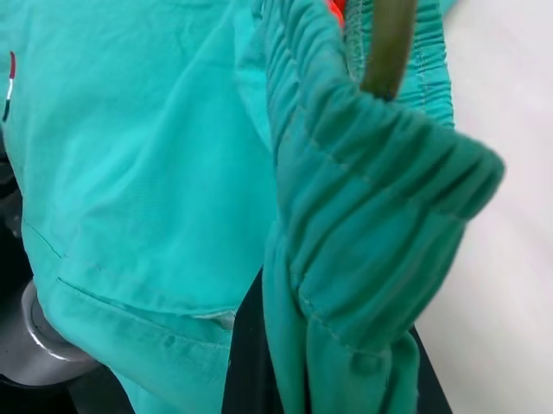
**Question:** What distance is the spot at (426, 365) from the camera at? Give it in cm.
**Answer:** 6.1 cm

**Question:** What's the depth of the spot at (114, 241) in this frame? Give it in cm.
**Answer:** 11.7 cm

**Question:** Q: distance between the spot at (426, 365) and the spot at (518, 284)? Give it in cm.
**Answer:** 14.1 cm

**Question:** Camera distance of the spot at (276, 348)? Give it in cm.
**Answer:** 5.9 cm

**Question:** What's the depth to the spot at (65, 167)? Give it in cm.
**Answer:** 14.2 cm

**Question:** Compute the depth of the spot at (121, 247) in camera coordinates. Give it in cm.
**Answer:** 11.6 cm

